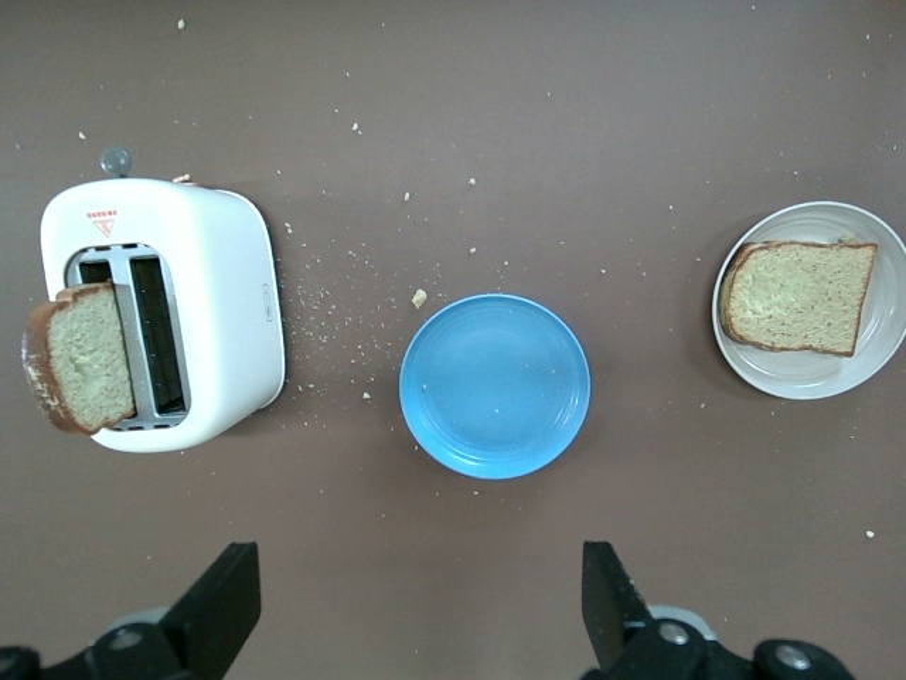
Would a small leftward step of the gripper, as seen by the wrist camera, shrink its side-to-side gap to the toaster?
yes
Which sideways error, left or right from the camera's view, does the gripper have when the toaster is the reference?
right
